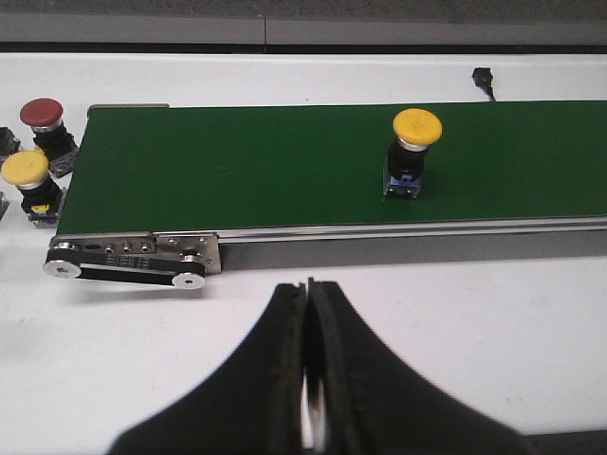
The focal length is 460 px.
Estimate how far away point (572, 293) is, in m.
0.445
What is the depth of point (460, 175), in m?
0.433
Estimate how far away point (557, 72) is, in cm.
64.6
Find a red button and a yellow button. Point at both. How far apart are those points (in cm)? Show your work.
Red button: at (43, 111), depth ≈ 44.9 cm
Yellow button: at (418, 127), depth ≈ 36.2 cm
Gap across the image ≈ 34.0 cm
Depth gap = 44.9 - 36.2 = 8.7 cm
Total distance = √(gap across the image² + depth gap²) = √(34.0² + 8.7²) = 35.1 cm
